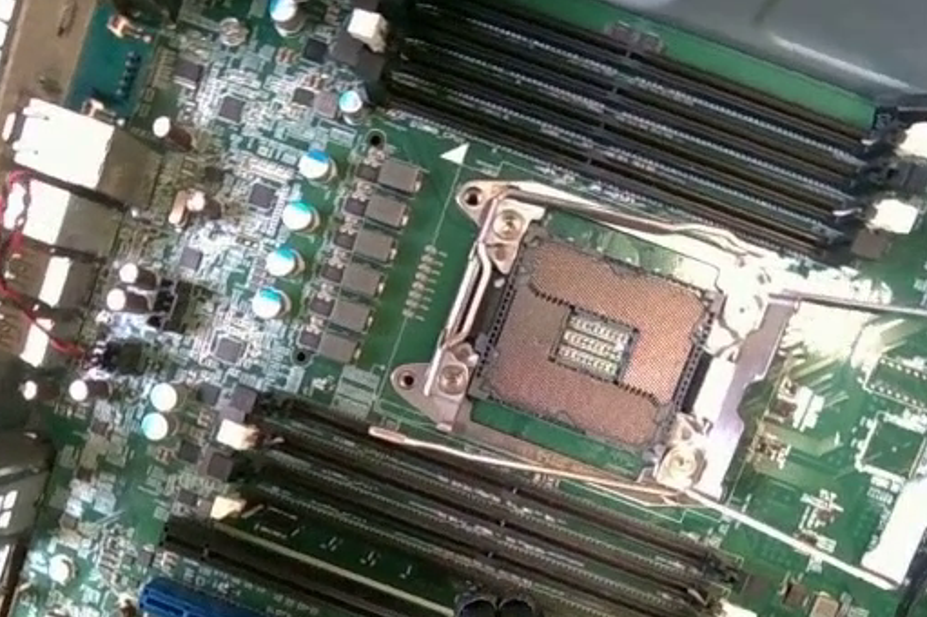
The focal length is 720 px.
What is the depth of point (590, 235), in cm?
20.4
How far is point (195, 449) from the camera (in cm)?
21.6
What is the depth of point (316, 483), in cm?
21.2
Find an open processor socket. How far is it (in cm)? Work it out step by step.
Location: (590, 334)
Edge pixels: (494, 308), (690, 381)
Span in pixels = sqrt((690 - 494)**2 + (381 - 308)**2) = 209 px
True span ~ 6.0 cm
Distance = focal length * true span / span in pixels = 720 * 6.0 / 209 = 20.7 cm
